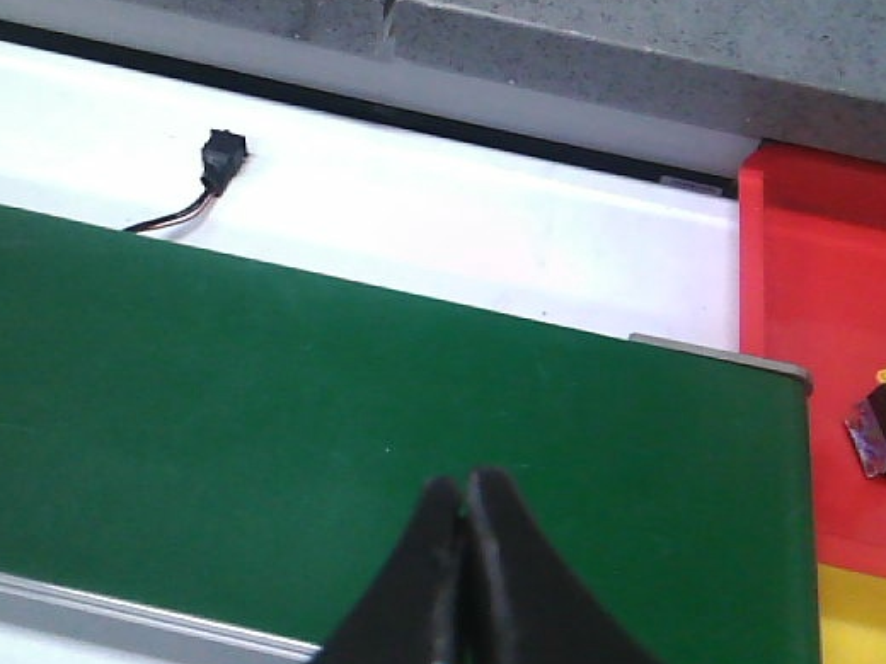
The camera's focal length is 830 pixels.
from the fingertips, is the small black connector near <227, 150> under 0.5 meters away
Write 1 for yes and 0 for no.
1
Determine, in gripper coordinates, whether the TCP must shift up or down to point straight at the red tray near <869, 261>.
For pointing at the red tray near <869, 261>, the required vertical shift in the gripper's own frame is down.
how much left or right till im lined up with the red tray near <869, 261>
Roughly 23.7 centimeters to the right for the red tray near <869, 261>.
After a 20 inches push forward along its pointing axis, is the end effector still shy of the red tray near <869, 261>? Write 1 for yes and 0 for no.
0
